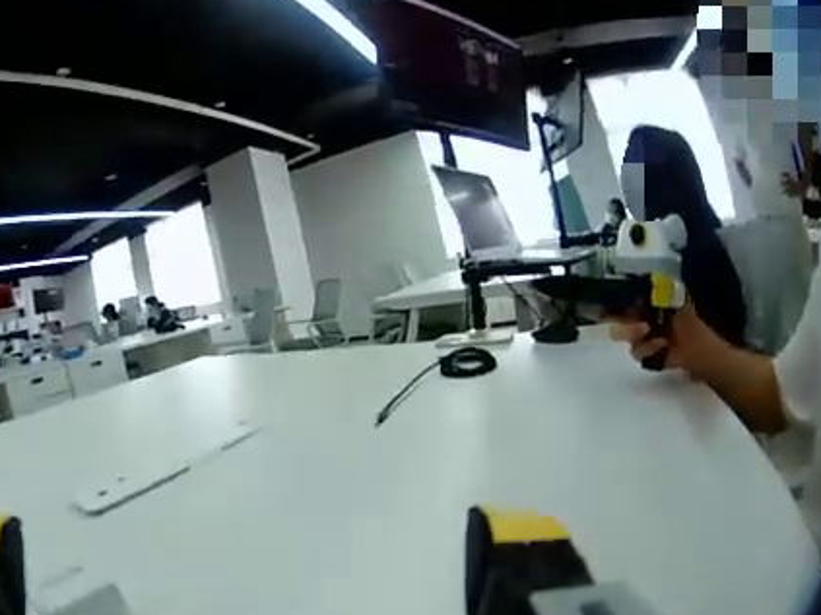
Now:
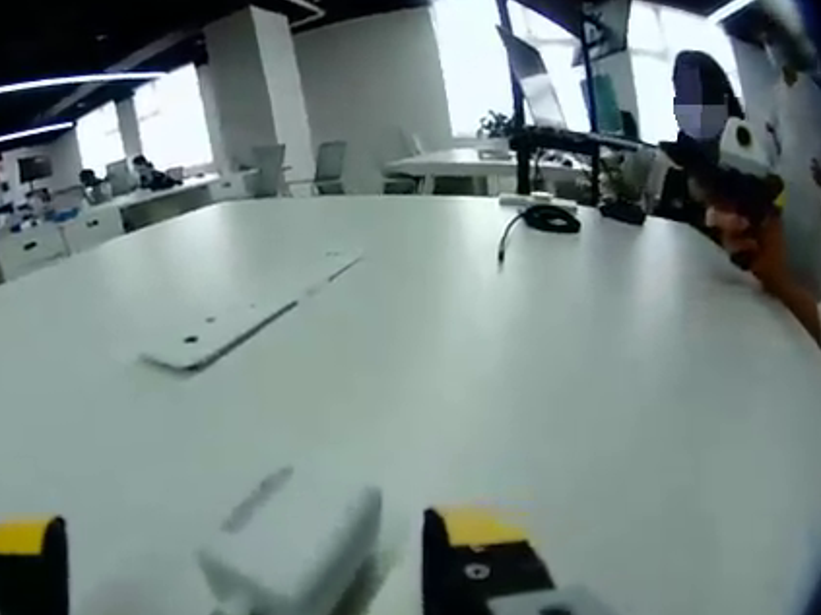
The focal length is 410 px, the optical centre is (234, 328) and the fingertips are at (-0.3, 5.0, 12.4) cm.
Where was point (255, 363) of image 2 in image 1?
[149, 513]
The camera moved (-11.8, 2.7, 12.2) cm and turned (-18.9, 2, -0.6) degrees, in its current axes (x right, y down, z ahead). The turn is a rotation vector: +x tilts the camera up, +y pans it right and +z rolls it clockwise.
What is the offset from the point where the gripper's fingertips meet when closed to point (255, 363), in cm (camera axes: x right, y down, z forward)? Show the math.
Match in image 1: (149, 513)
Lens distortion: too large to triangulate
Depth by eye ≈ 25.8 cm
Right of the camera = (x - centre x) * depth / focal length = (255 - 234) * 25.8 / 410 = 1.3 cm
Down from the camera = (y - centre y) * depth / focal length = (363 - 328) * 25.8 / 410 = 2.2 cm
Offset = (right, down, depth) - fingertips = (1.3, 2.2, 25.8) - (-0.3, 5.0, 12.4) = (1.6, -2.8, 13.4) cm
Would closing now pinch that exact spot? no
